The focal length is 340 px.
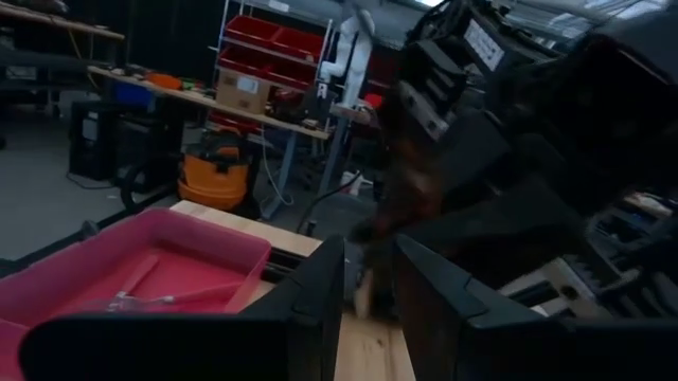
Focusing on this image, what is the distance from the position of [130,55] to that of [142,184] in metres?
1.93

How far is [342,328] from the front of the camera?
0.47 m

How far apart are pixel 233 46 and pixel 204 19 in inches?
16.11

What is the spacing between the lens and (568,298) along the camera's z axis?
0.481ft

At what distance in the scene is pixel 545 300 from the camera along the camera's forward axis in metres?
0.48

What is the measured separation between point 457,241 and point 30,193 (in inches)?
108.07

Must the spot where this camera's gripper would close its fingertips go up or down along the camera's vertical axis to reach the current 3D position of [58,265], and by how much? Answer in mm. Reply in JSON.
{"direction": "down", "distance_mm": 55}

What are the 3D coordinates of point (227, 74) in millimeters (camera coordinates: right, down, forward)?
(-802, -839, 2400)

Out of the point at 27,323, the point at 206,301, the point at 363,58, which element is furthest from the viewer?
the point at 363,58

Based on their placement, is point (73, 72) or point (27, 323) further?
point (73, 72)

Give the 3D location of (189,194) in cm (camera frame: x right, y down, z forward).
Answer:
(-102.0, 0.2, 229.1)

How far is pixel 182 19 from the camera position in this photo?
352.1cm

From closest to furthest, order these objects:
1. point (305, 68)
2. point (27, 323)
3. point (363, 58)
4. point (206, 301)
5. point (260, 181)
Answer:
point (27, 323) → point (206, 301) → point (363, 58) → point (260, 181) → point (305, 68)

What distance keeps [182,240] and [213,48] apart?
3.68 metres

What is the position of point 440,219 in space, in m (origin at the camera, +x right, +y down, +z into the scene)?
(0.038, 0.010, 0.132)

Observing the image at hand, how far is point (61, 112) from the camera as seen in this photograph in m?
3.48

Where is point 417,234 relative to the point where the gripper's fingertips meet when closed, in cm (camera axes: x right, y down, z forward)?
(1.8, -0.4, 1.8)

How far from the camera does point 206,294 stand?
0.43 m

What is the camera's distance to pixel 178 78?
2.66 m

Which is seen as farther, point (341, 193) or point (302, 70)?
point (302, 70)

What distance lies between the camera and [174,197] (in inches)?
97.55

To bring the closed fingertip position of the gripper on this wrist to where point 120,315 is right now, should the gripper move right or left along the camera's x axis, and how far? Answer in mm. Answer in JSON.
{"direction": "left", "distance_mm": 33}

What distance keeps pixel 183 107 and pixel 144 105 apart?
1.091 ft

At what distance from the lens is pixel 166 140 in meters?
2.52

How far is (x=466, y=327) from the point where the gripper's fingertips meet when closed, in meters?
0.05

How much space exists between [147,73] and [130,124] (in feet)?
1.73

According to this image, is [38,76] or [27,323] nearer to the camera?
[27,323]
